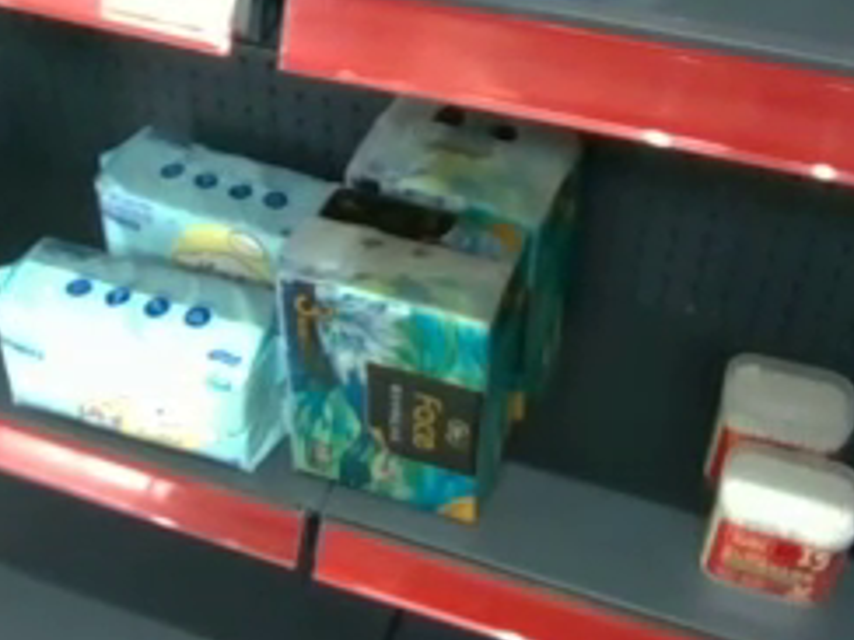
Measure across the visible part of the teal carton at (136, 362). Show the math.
Actual size ≈ 11.9 cm
Opposite edges: (119, 432), (163, 262)
Apparent size = √((163 - 119)² + (432 - 262)²) = 176 px
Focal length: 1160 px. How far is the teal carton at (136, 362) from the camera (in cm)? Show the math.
Depth = focal length · actual size / apparent size = 1160 · 11.9 / 176 = 78.4 cm
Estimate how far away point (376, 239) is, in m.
0.670
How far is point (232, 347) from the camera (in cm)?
74.0
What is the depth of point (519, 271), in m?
0.673
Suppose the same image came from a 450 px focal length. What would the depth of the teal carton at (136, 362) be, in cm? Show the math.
Depth = focal length · actual size / apparent size = 450 · 11.9 / 176 = 30.4 cm
